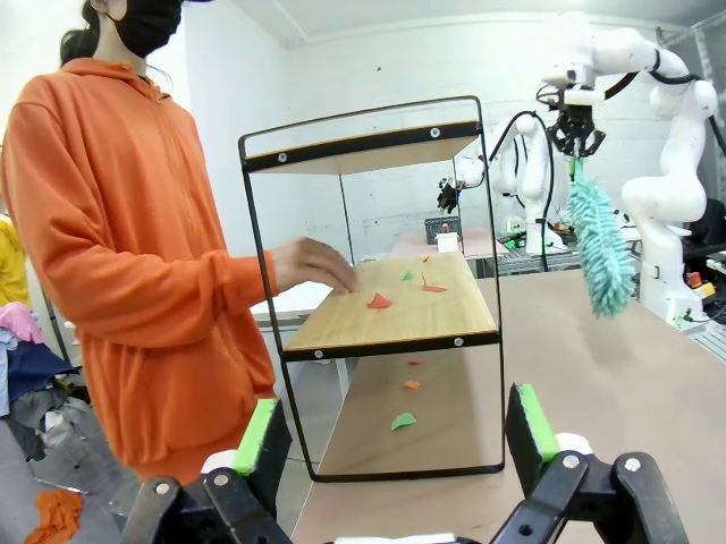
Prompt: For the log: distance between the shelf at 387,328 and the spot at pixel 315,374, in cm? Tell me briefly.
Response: From the shelf at 387,328 to the spot at pixel 315,374 it is 224.1 centimeters.

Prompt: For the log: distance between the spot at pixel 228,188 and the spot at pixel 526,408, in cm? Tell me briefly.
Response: From the spot at pixel 228,188 to the spot at pixel 526,408 it is 234.2 centimeters.

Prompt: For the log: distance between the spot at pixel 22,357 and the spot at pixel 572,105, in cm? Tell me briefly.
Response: From the spot at pixel 22,357 to the spot at pixel 572,105 it is 172.1 centimeters.

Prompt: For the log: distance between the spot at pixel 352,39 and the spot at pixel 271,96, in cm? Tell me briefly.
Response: From the spot at pixel 352,39 to the spot at pixel 271,96 it is 101.7 centimeters.

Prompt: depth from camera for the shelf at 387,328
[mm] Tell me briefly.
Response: Along the camera's viewing axis, the shelf at 387,328 is 393 millimeters out.

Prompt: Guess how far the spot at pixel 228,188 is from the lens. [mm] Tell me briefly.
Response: The estimated depth of the spot at pixel 228,188 from the camera is 2199 millimeters.

